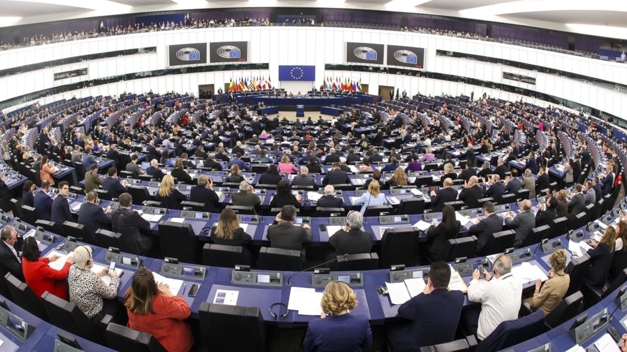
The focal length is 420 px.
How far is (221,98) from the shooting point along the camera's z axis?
32.2 m

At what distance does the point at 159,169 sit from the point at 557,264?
9.39 m

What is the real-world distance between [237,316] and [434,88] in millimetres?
36448

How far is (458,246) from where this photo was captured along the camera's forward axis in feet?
21.5

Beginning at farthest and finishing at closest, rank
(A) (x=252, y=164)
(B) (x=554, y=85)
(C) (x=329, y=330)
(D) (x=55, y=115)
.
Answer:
(B) (x=554, y=85) > (D) (x=55, y=115) > (A) (x=252, y=164) > (C) (x=329, y=330)

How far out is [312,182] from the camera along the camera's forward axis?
31.9ft

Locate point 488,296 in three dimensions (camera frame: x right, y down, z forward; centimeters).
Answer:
(190, 131, 469)

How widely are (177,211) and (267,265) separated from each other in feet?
9.41

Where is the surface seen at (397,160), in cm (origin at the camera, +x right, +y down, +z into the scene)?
(264, -49, 1343)

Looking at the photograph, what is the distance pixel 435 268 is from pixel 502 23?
38.6m

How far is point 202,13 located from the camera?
38291 millimetres

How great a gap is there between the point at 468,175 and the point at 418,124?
11.7m

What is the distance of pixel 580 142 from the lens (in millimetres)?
17408

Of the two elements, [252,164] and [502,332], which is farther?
[252,164]

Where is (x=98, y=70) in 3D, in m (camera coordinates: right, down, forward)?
(-16.55, -8.12, 31.85)

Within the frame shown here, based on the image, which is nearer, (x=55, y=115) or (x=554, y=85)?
(x=55, y=115)

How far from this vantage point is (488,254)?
697cm

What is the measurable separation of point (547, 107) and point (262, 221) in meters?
30.1

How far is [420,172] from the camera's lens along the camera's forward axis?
38.3 feet

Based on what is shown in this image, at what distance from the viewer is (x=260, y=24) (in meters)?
37.8

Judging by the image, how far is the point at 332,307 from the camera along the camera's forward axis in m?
3.76

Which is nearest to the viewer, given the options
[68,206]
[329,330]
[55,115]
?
[329,330]
